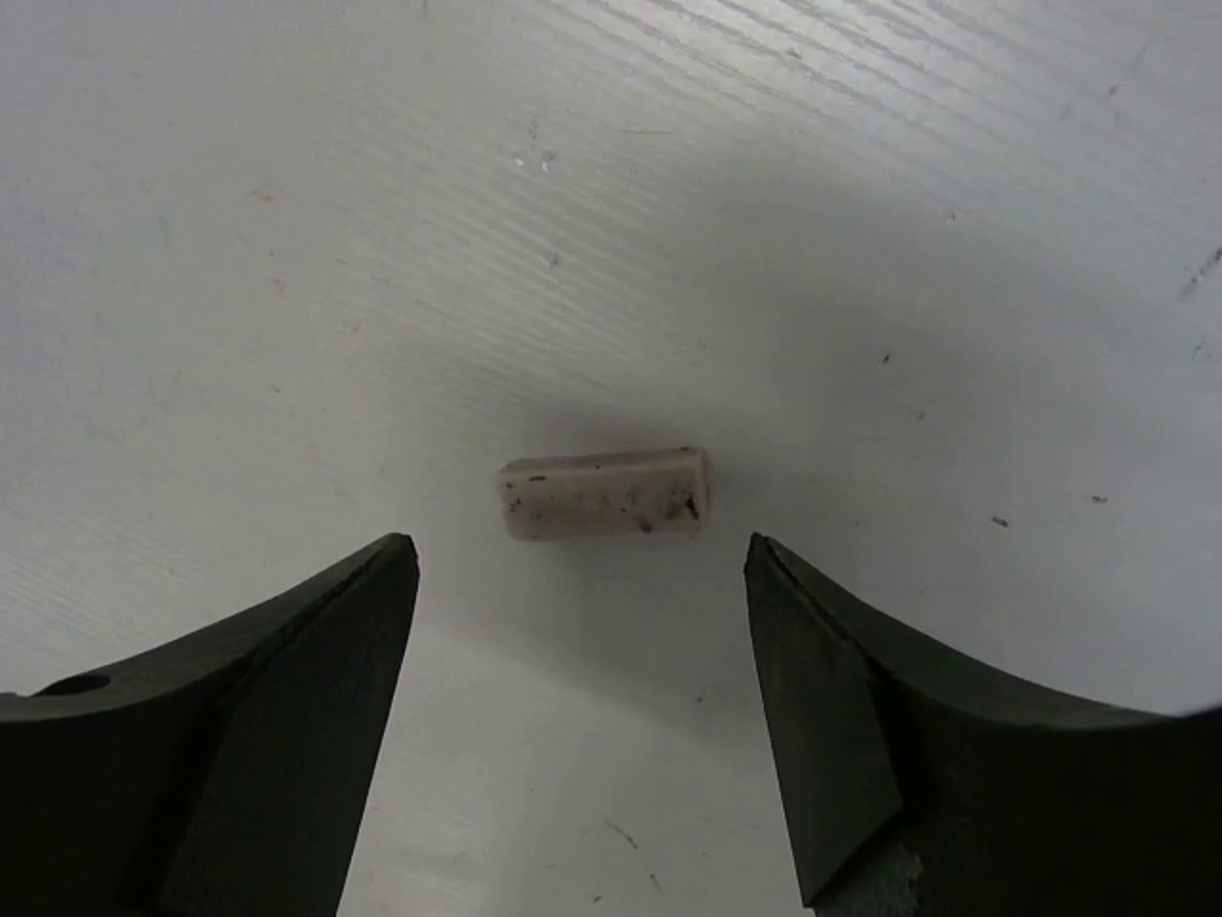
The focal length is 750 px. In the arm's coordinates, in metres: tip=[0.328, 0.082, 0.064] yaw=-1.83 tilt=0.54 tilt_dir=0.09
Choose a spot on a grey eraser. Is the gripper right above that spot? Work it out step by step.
Grey eraser: pixel (606, 493)
Going straight down, the gripper lands at: (621, 473)
Offset right in the picture ≈ -0.004 m
Offset up in the picture ≈ -0.005 m
Picture right, in the arm's axes = (cos(yaw), sin(yaw)) = (cos(-1.83), sin(-1.83)) = (-0.256, -0.967)
Picture up, in the arm's axes = (-sin(yaw), cos(yaw)) = (0.967, -0.256)
Move = offset right * picture right + offset up * picture up = -0.004 * (-0.256, -0.967) + (-0.005) * (0.967, -0.256) = (-0.004, 0.005) m
Goal = tip + move = (0.328, 0.082) + (-0.004, 0.005) = (0.324, 0.087) m
Distance to move = sqrt((-0.004)^2 + 0.005^2) = 0.006 m
Lined up (within 0.02 m)? 0.006 < 0.02, so yes
